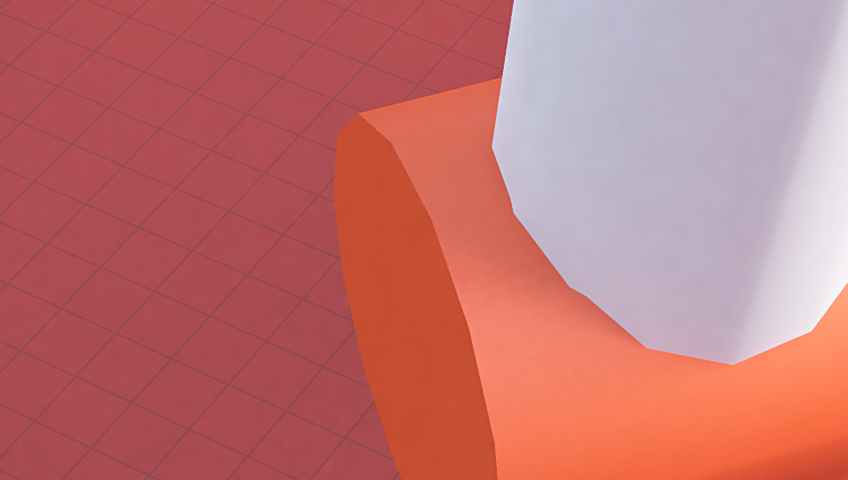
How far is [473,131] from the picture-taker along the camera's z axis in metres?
0.49

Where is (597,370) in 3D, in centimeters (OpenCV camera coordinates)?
(3.0, 2.2, 47.2)

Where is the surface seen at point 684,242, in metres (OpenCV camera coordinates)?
(0.042, 0.000, 0.446)

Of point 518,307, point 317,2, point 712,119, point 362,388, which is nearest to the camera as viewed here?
point 712,119

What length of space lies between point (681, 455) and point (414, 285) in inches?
2.23

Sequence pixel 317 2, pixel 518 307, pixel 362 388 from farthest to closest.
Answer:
pixel 317 2 → pixel 362 388 → pixel 518 307

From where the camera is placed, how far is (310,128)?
33.22 inches

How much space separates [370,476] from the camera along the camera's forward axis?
2.444 feet

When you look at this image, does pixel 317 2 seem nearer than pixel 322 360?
No

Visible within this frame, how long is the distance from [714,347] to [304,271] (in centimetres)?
33.8

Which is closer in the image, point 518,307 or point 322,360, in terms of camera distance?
point 518,307

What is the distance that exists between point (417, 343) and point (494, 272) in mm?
39

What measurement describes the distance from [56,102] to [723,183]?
1.483 ft

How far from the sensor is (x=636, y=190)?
0.44 m

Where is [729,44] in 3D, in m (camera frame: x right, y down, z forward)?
(0.045, -0.029, 0.402)

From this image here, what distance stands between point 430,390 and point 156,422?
10.55 inches

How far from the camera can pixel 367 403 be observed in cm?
76.4

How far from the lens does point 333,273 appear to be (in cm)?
80.0

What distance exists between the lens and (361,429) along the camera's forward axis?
75.7 centimetres

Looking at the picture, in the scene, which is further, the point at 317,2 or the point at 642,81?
the point at 317,2

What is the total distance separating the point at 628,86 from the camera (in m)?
0.42

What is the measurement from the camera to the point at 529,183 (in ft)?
1.52

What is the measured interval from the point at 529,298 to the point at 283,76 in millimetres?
402
